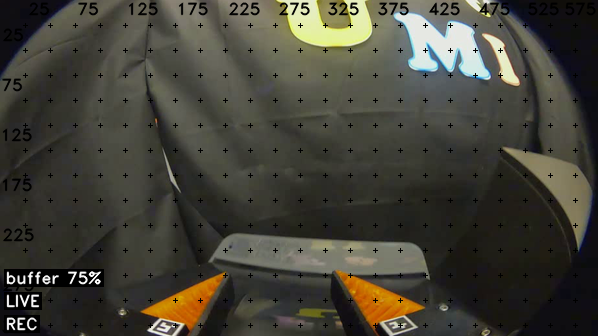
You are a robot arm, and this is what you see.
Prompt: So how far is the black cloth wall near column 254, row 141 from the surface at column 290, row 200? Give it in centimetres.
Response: 27.5 centimetres.

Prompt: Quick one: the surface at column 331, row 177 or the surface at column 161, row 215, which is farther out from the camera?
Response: The surface at column 331, row 177.

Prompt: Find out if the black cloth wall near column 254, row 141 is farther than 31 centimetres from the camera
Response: Yes.

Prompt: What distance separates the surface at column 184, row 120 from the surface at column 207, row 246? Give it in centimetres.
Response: 54.9 centimetres.

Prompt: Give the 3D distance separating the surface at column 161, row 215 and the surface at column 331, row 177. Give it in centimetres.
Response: 59.1 centimetres.

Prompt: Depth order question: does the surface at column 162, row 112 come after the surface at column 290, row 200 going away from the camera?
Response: No.

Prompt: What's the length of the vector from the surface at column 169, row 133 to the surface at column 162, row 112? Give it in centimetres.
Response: 8.5 centimetres.

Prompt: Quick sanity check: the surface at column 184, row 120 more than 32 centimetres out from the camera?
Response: Yes.

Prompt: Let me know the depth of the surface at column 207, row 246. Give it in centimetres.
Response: 72.8 centimetres.

